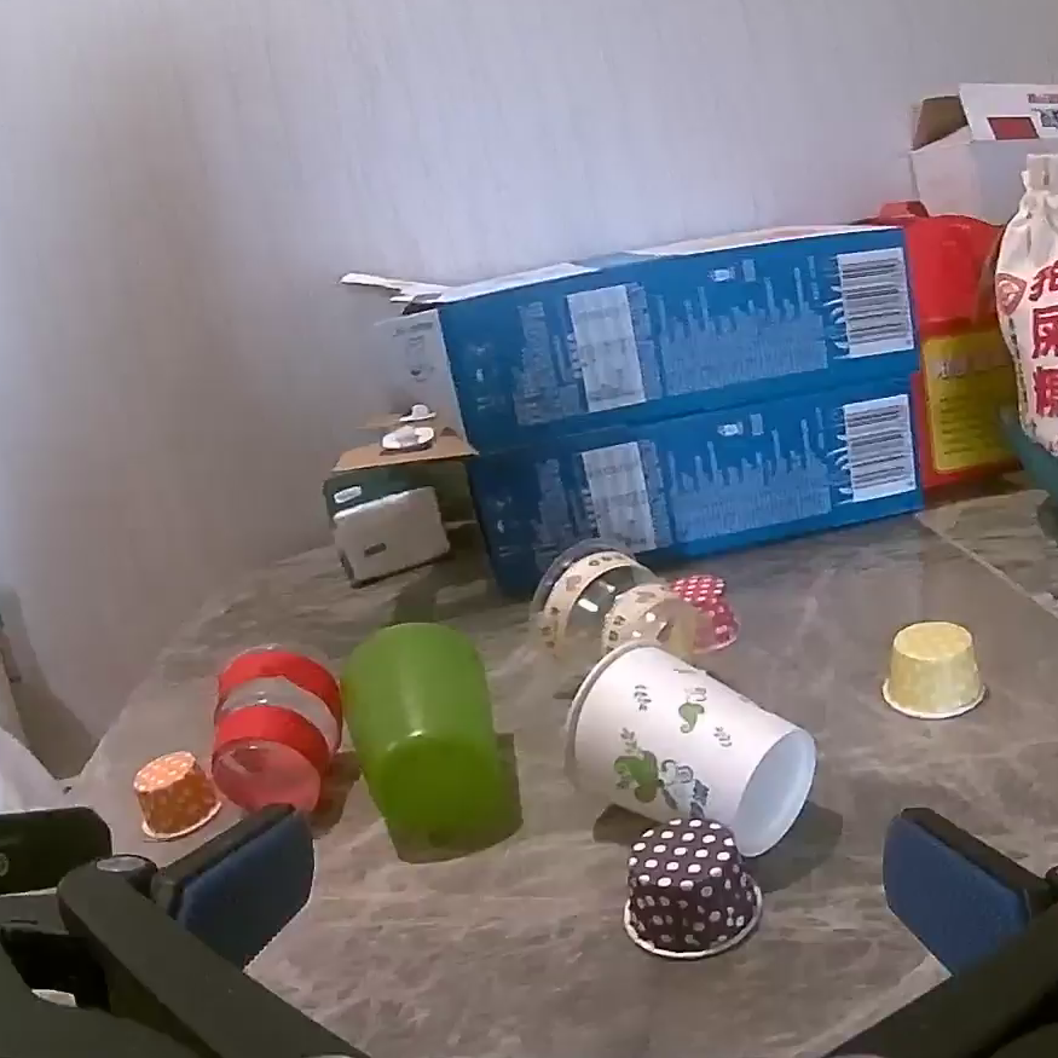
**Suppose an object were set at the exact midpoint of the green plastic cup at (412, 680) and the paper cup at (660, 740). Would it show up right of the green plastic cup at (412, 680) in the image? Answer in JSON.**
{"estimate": "yes"}

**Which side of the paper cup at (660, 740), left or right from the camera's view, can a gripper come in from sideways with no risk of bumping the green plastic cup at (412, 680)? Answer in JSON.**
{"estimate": "right"}

